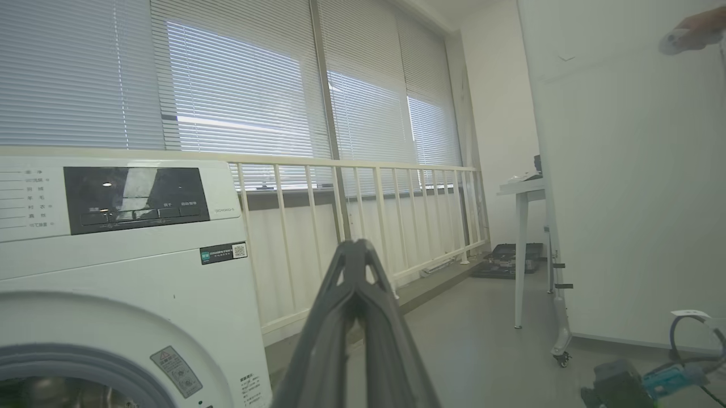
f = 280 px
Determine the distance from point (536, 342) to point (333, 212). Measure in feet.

3.7

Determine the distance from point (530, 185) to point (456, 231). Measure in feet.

3.9

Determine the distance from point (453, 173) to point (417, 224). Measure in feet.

2.1

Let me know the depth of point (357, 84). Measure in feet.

5.7

